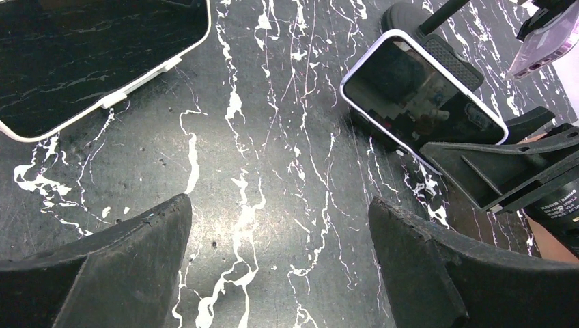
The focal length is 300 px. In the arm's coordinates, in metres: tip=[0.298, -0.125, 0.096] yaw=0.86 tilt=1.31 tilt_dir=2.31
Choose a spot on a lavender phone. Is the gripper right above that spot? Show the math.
Lavender phone: at (549, 41)
Where the gripper would land: (231, 230)
Gap right in the image ≈ 0.275 m
Gap up in the image ≈ 0.191 m
Image right, in the arm's axes = (cos(yaw), sin(yaw)) = (cos(0.86), sin(0.86)) = (0.652, 0.758)
Image up, in the arm's axes = (-sin(yaw), cos(yaw)) = (-0.758, 0.652)
Move = gap right × image right + gap up × image up = 0.275 × (0.652, 0.758) + 0.191 × (-0.758, 0.652) = (0.035, 0.333) m
Target = tip + move = (0.298, -0.125) + (0.035, 0.333) = (0.333, 0.208) m
Distance to move = √(0.035² + 0.333²) = 0.335 m
Lined up (within 0.02 m)? 0.335 ≥ 0.02, so no
